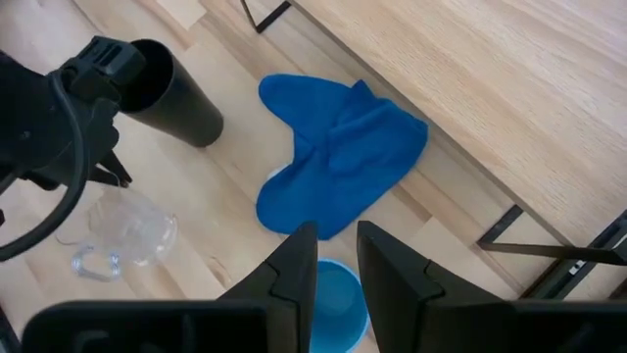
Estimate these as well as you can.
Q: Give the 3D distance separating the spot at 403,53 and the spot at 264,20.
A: Approximately 272 millimetres.
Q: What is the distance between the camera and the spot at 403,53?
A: Approximately 244 millimetres.
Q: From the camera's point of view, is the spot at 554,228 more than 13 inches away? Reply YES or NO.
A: NO.
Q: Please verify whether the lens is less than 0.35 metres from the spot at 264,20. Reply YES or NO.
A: NO.
